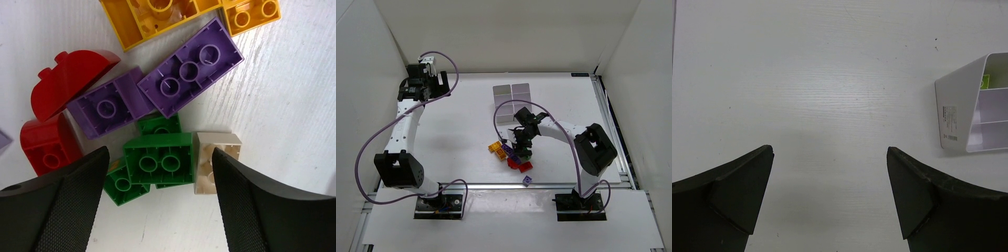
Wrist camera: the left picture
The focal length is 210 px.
Say the depth of the green brick located at (x=157, y=163). [cm] Round it. Format: JSON
Answer:
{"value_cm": 14}
Now find how far the point at (x=236, y=130) is from the green brick located at (x=157, y=163). [cm] Round it. Format: JSON
Answer:
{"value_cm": 7}
What distance is the grainy white table located at (x=294, y=105) from the camera at? [cm] Round it. Format: JSON
Answer:
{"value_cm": 16}
Range to the point at (x=302, y=78)? [cm] Round it. Format: JSON
Answer:
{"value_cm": 15}
closer to camera: the point at (x=236, y=130) or the point at (x=226, y=231)? Format: JSON
Answer:
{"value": "point at (x=226, y=231)"}
